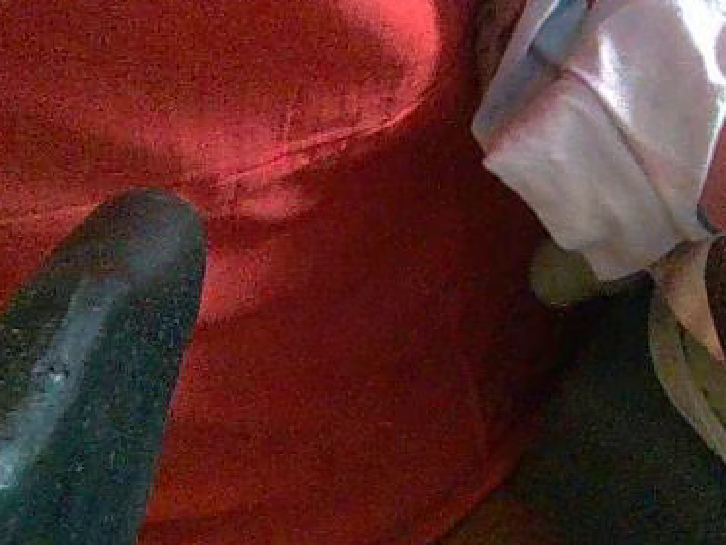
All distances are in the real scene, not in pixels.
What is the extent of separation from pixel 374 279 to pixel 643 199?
125mm

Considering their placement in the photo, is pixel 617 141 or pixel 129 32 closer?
pixel 129 32

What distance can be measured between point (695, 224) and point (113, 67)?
20.9 centimetres

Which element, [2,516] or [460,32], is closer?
[2,516]

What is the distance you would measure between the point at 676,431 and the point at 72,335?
397 mm

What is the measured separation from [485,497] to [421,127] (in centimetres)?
42.9

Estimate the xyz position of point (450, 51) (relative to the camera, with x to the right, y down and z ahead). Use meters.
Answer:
(0.031, -0.078, 0.270)

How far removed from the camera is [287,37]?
0.201 m

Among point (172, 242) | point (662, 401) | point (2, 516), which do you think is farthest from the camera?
point (662, 401)

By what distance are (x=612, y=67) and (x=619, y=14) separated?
1.9 cm

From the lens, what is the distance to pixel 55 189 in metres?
0.200

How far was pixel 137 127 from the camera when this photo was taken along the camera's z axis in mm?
198

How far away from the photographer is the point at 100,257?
79 mm

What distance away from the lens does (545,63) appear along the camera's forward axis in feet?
0.898

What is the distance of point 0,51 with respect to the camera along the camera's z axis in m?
0.159

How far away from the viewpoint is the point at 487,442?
57.6 centimetres

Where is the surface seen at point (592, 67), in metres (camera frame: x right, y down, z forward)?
(0.079, -0.071, 0.261)

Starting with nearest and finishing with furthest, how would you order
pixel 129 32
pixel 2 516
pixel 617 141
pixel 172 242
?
pixel 2 516 < pixel 172 242 < pixel 129 32 < pixel 617 141

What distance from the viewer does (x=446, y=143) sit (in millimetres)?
309

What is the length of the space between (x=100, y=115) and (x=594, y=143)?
165 mm

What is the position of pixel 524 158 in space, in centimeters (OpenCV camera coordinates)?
(5.7, -4.0, 27.3)

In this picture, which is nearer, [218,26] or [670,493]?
[218,26]

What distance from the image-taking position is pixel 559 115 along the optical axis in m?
0.265
